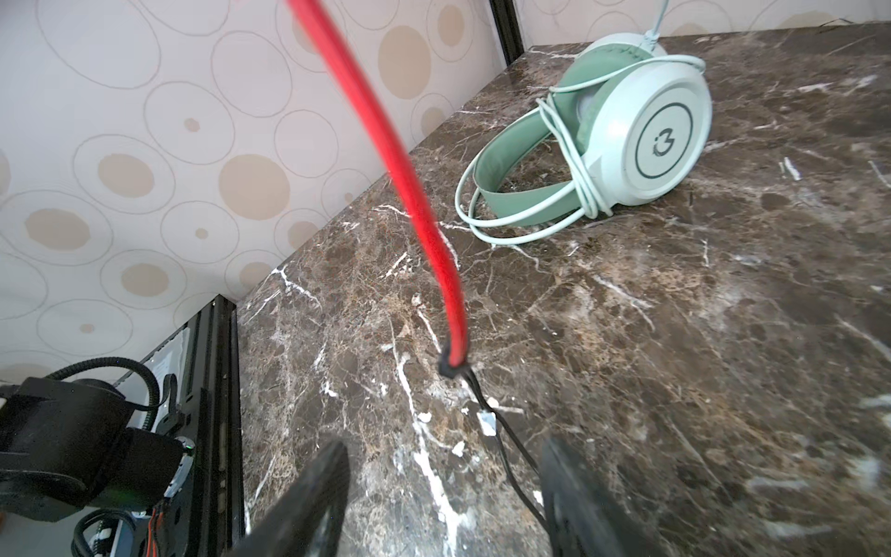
How far is the white headphones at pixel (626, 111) displaced sideways from the gripper fingers? Round it. Answer in a sentence.
The side offset from the fingertips to the white headphones works out to 13 cm right.
How far is the ear cup at pixel (608, 59) displaced sideways from the gripper fingers? Round it. Answer in a sentence.
The side offset from the fingertips to the ear cup at pixel (608, 59) works out to 14 cm right.
Do the fingers need to come up or go down in the wrist cam's view to aim at the white headphones? Answer in a sentence.
For the fingers to point right at the white headphones, the wrist-cam view says move up.
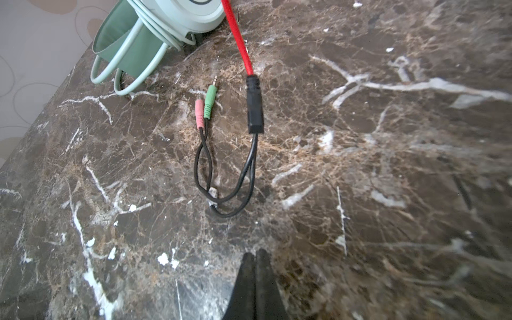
How far is the green plug displaced sideways from the gripper fingers? Round it. Answer in a sentence.
The side offset from the fingertips to the green plug works out to 4 cm left.
Do the fingers need to come up or go down in the wrist cam's view to aim at the green plug? Answer in a sentence.
For the fingers to point right at the green plug, the wrist-cam view says move up.
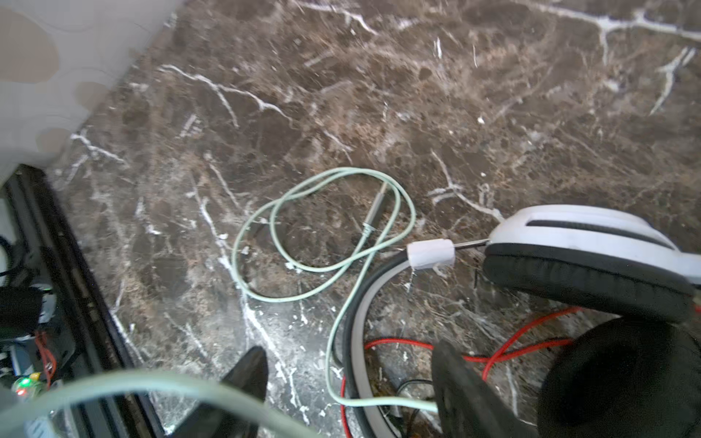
How far is the flat-lying ear cup at pixel (607, 283) displaced sideways from the gripper fingers? Round it. Answer in a sentence.
The side offset from the fingertips to the flat-lying ear cup at pixel (607, 283) works out to 13 cm right.
Do the fingers need to come up or go down in the wrist cam's view to aim at the earcup at pixel (634, 385)? Answer in a sentence.
For the fingers to point right at the earcup at pixel (634, 385), the wrist-cam view says move down.
